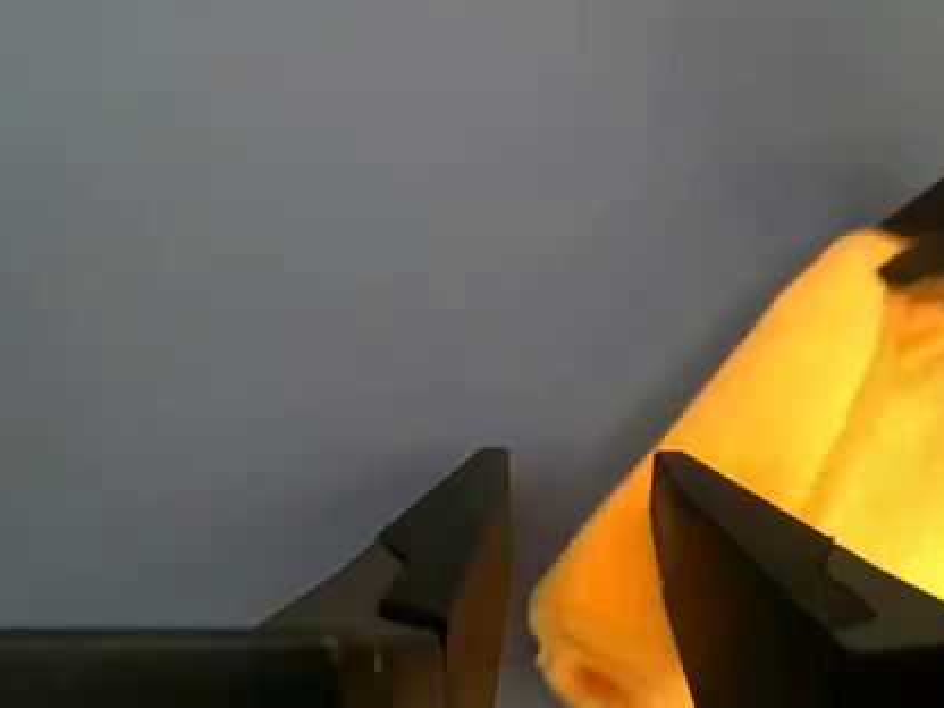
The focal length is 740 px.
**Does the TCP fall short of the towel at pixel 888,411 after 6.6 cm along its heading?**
No.

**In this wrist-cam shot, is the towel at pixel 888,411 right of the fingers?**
Yes.

